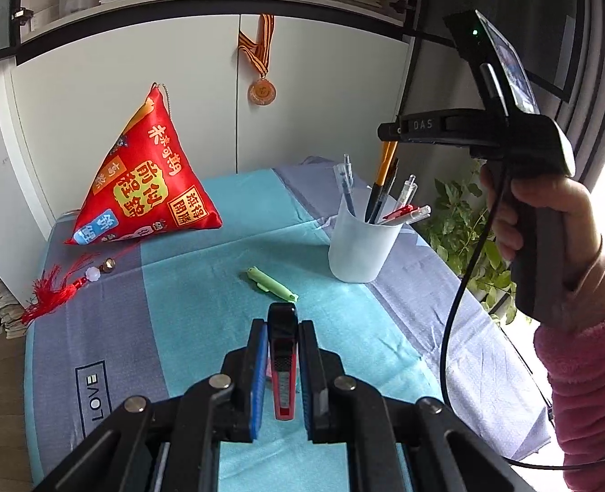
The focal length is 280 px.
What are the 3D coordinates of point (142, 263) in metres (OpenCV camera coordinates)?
(-0.199, 0.020, 0.306)

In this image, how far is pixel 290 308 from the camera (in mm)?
120

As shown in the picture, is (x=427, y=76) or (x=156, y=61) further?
(x=427, y=76)

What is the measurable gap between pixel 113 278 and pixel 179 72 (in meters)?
0.445

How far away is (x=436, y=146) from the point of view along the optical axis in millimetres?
782

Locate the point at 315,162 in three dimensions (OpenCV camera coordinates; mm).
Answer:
(29, -181, 585)

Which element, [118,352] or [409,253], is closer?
[118,352]

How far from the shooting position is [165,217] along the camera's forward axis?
309 mm

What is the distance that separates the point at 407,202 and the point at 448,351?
0.176 m

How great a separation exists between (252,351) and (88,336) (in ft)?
0.834

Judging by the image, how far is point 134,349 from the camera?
22.7 cm

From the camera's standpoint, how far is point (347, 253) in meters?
0.306

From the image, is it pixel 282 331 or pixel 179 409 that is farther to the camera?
pixel 282 331

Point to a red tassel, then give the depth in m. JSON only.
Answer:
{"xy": [53, 292], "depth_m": 0.240}

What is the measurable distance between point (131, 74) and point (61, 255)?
383 millimetres

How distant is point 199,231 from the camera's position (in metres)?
0.363

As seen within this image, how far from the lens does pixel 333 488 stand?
16.3cm

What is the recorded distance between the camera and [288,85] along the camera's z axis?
1.969ft
